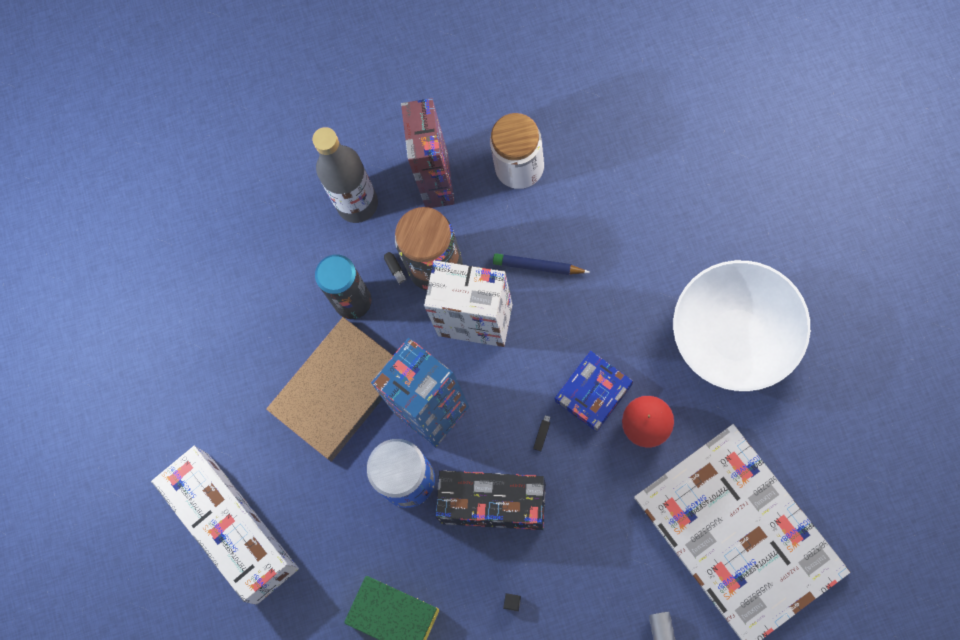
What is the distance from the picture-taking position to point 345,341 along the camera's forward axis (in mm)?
1785

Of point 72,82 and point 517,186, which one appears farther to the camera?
point 72,82

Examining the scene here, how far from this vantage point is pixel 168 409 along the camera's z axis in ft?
5.94

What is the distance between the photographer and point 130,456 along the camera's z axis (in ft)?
5.90

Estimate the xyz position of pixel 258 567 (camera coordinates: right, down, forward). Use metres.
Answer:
(-0.280, 0.313, 1.673)

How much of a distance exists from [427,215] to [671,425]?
41.4 cm

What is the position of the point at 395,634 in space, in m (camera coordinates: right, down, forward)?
(-0.107, 0.398, 1.672)

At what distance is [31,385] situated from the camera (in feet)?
6.02

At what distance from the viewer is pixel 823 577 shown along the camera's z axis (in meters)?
1.66

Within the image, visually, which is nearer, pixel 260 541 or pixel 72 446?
pixel 260 541

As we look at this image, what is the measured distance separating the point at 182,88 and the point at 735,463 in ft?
3.13

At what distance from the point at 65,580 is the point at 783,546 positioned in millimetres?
942

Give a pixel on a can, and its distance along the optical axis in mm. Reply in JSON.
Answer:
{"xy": [400, 473], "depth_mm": 1648}

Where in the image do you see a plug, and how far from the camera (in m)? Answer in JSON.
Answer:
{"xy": [542, 434], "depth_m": 1.751}

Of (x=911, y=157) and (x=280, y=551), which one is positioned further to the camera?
(x=911, y=157)

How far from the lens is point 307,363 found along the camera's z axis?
5.846 ft

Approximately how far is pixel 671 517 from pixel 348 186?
0.60 meters

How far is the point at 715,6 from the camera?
1.90 metres

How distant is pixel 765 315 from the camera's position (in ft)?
5.80
